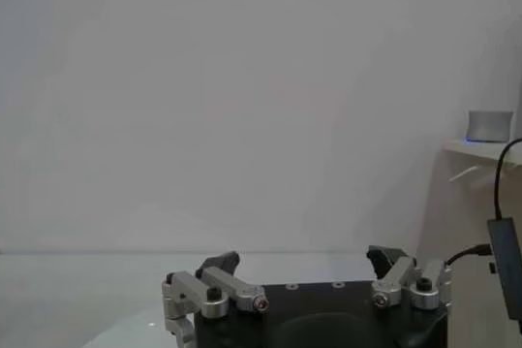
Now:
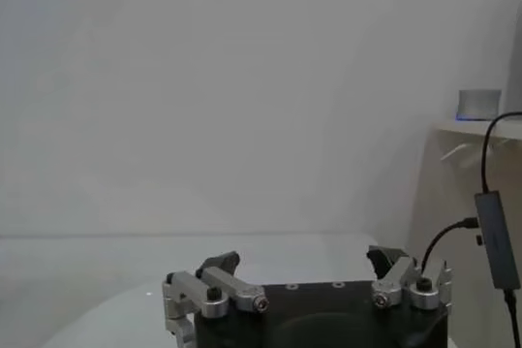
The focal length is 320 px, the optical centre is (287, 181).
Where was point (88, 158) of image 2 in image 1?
[93, 174]
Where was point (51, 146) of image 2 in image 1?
[56, 162]
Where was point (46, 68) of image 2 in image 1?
[54, 84]
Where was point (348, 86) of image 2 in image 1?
[355, 106]
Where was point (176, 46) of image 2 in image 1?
[184, 64]
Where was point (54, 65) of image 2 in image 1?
[62, 81]
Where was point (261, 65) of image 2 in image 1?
[269, 84]
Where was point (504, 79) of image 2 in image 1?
[514, 102]
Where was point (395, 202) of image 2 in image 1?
[403, 222]
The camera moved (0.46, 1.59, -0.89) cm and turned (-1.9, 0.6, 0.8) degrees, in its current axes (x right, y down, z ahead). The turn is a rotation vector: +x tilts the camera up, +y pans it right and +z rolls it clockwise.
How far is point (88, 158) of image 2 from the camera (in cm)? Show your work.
Match in image 1: (93, 174)
Lens distortion: small
Corrected for the turn = (93, 174) rotated by (1.9, -0.6, -0.8) degrees = (88, 166)
Parallax in y = 166 - 158 = 8 px, too small to triangulate
Depth by eye: about 58.3 cm
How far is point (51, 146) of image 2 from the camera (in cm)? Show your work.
Match in image 1: (56, 162)
Lens distortion: small
Corrected for the turn = (56, 162) rotated by (1.9, -0.6, -0.8) degrees = (50, 154)
Parallax in y = 154 - 146 = 8 px, too small to triangulate
Depth by eye: about 57.5 cm
